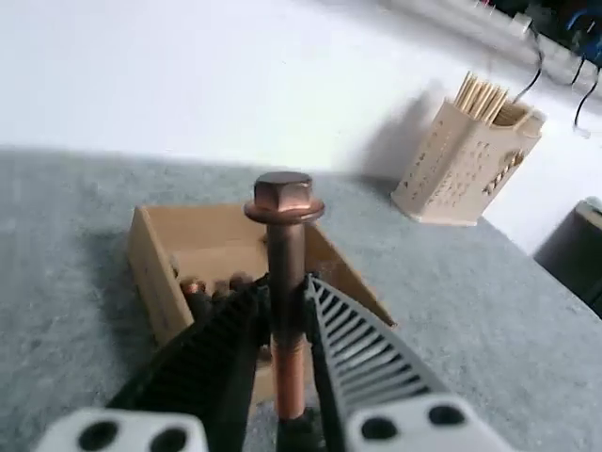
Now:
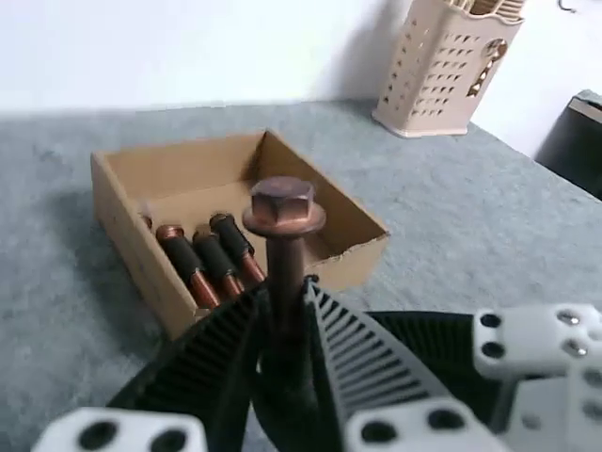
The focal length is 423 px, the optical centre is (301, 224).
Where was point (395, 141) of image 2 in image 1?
[409, 225]
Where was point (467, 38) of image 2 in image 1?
[487, 144]
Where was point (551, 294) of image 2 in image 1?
[539, 403]
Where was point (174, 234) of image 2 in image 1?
[196, 290]
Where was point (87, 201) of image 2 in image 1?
[120, 243]
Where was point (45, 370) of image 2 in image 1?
[61, 405]
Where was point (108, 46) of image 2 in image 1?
[164, 103]
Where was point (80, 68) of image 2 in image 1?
[135, 117]
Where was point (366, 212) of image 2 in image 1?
[376, 297]
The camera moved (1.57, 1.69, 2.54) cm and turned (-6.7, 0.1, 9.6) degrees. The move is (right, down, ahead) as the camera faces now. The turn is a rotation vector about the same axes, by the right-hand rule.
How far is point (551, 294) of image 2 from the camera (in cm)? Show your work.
Match in image 1: (539, 403)
Lens distortion: small
Without the rotation = (539, 403) rotated by (6.7, -0.1, -9.6) degrees = (551, 307)
Parallax in y = 307 - 294 = 13 px
Pixels from centre = 307 - 224 = 83 px
Depth = (focal length · move down - pixels from centre · move ahead) / parallax = (423 · 1.69 - 83 · 2.54) / 13 = (714.87 - 210.82) / 13 = 504.05 / 13 = 38.8 cm
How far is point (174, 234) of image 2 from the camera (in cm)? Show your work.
Match in image 1: (196, 290)
Lens distortion: small
Without the rotation = (196, 290) rotated by (6.7, -0.1, -9.6) degrees = (205, 257)
Parallax in x = 205 - 174 = 31 px
Pixels from centre = 205 - 301 = -96 px
Depth = (focal length · move right - pixels from centre · move ahead) / parallax = (423 · 1.57 - (-96) · 2.54) / 31 = (664.11 - (-243.84)) / 31 = 907.95 / 31 = 29.3 cm
